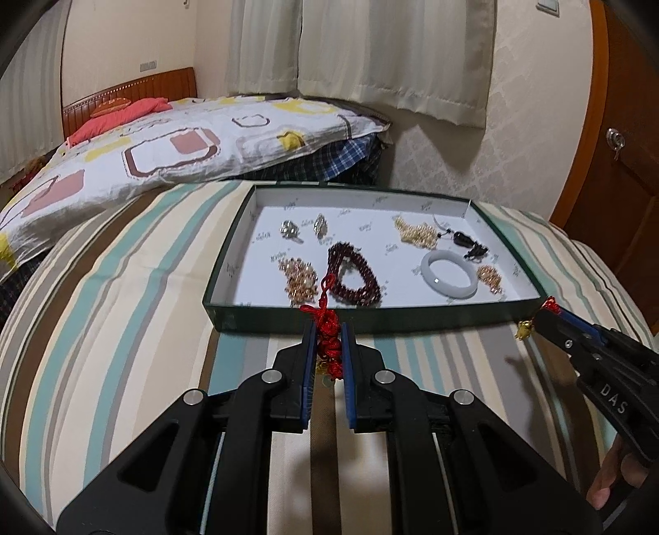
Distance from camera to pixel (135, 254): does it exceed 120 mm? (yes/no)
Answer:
yes
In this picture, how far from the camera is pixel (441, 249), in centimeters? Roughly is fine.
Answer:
30 cm
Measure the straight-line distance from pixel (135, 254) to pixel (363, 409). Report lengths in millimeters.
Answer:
317 mm
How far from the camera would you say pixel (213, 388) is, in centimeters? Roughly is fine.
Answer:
15 cm
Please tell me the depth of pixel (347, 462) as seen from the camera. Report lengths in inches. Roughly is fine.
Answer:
5 in
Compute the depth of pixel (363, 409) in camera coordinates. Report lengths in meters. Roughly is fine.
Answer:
0.06 m
